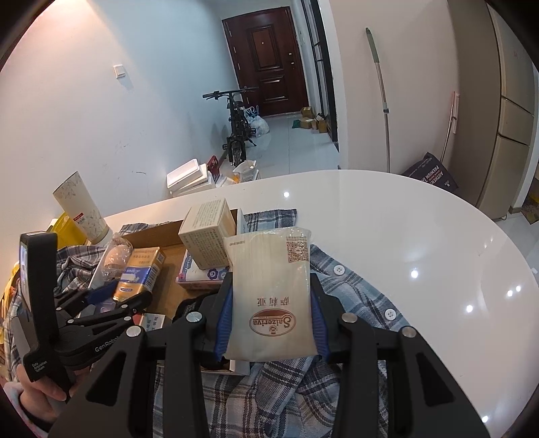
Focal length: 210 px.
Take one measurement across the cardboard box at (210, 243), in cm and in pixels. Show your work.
Actual size ≈ 6.8 cm
Edges: (199, 204), (218, 267)
Apparent size = √((218 - 199)² + (267 - 204)²) = 66 px
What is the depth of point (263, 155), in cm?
227.0
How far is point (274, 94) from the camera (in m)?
3.260
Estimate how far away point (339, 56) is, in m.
0.852
